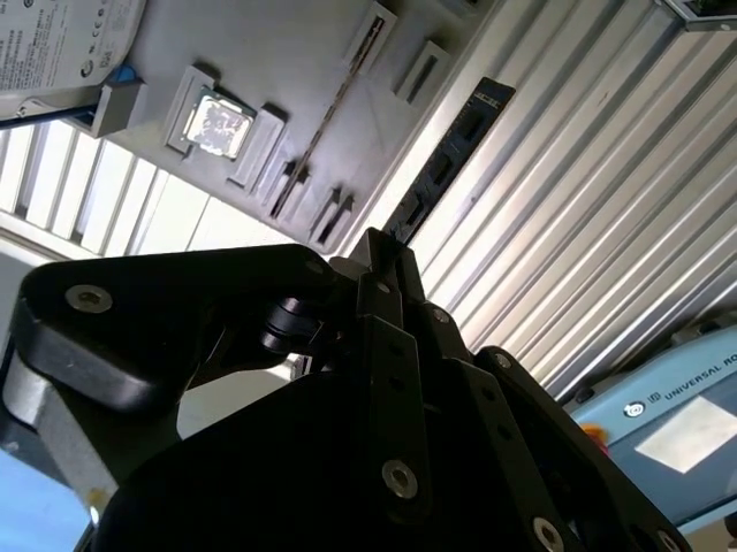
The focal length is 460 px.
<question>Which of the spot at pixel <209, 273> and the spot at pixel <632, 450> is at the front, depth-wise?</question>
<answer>The spot at pixel <209, 273>.</answer>
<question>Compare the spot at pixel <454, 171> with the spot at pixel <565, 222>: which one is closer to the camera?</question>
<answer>The spot at pixel <454, 171>.</answer>
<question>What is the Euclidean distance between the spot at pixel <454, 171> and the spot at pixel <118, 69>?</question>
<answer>About 229 mm.</answer>
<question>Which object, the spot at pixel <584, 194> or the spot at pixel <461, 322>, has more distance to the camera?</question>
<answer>The spot at pixel <461, 322>.</answer>
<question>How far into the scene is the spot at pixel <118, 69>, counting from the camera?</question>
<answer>About 264 mm.</answer>
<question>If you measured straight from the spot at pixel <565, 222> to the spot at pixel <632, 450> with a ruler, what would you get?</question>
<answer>About 216 mm.</answer>
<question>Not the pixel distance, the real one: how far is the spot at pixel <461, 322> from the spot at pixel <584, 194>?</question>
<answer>About 133 mm.</answer>
